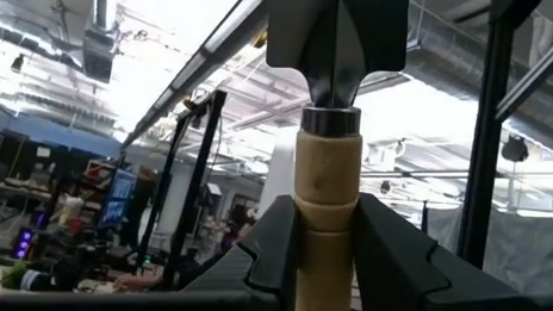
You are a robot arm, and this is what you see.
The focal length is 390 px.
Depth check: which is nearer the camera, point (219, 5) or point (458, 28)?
Point (458, 28).

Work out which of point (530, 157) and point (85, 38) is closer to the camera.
Point (530, 157).

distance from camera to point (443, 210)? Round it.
Approx. 8 feet.

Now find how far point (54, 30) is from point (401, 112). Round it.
Approx. 14 feet.

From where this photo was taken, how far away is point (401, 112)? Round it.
Approx. 14 feet.

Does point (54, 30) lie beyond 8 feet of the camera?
Yes.

